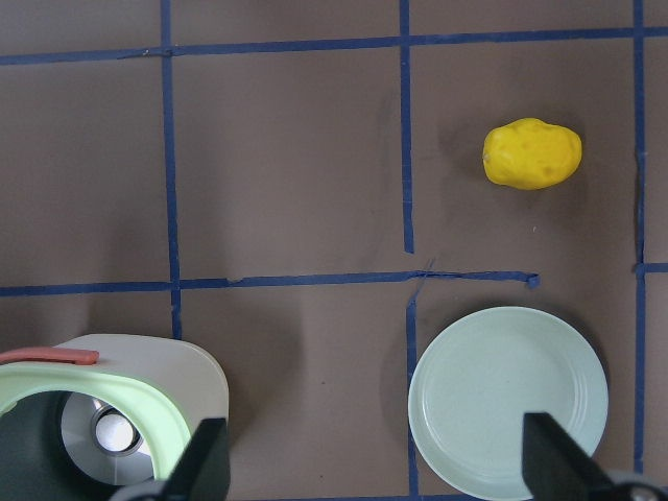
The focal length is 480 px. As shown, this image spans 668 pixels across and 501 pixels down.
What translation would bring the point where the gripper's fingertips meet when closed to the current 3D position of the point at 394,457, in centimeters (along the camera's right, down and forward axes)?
(4.6, 16.2, 35.0)

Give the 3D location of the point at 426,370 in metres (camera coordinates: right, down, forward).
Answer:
(0.087, 0.124, 0.489)

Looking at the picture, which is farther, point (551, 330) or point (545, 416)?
point (551, 330)

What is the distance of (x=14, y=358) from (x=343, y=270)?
0.961 feet

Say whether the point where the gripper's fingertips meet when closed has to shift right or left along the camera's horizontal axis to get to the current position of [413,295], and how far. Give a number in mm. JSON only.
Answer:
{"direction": "right", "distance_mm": 65}

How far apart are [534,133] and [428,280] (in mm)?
174

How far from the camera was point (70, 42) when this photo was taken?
1.610 feet

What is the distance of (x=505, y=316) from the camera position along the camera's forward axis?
48.3 cm

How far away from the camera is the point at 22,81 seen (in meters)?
0.493

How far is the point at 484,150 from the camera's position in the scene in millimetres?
461

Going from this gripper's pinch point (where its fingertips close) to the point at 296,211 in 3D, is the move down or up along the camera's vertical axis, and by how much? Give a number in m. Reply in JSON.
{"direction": "up", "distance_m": 0.097}

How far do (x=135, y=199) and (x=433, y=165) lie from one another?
1.015ft

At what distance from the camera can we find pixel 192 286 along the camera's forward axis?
0.503 m

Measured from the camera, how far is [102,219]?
1.641 ft

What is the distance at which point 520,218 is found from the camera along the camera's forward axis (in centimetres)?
49.4

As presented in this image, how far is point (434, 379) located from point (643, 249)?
0.830 ft

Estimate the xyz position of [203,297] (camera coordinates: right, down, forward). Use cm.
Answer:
(-14.3, 5.3, 50.3)

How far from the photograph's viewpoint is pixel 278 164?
1.624 feet

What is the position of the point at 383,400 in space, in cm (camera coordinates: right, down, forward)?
(4.5, 16.1, 50.6)

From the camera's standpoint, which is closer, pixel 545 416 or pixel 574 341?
pixel 545 416

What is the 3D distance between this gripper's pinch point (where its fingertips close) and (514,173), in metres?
0.347

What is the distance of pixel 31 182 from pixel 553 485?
0.545 metres

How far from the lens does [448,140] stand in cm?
49.1

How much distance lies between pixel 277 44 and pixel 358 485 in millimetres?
467

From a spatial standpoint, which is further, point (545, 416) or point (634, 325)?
point (634, 325)
